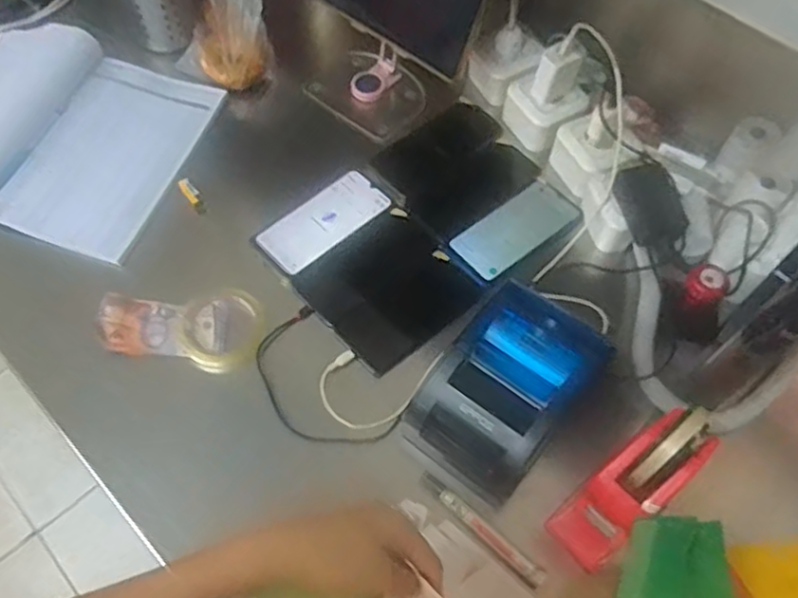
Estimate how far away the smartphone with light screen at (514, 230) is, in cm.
76.9
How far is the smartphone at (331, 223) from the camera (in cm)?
78.9
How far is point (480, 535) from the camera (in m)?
0.614
